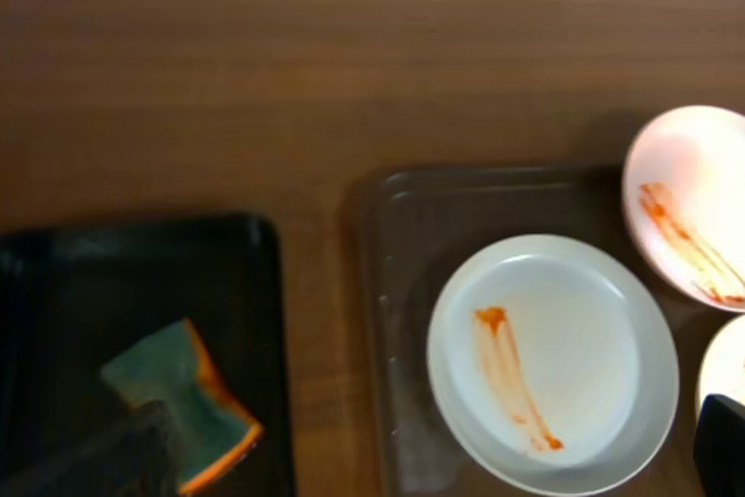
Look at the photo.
tcp to the brownish tray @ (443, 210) along the approach axis, how far
Reply in plain English.
=> Something like 33.5 cm.
The gripper tips — how far from the sponge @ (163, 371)? Reply in plain English.
=> 29.2 cm, roughly.
Robot, how far are your fingertips from the smeared plate @ (555, 393)? Reply in plain English.
=> It's 31.8 cm.
Relative to my fingertips, how far to the side is the brownish tray? Reply in plain English.
=> Roughly 0.4 cm to the right for the brownish tray.
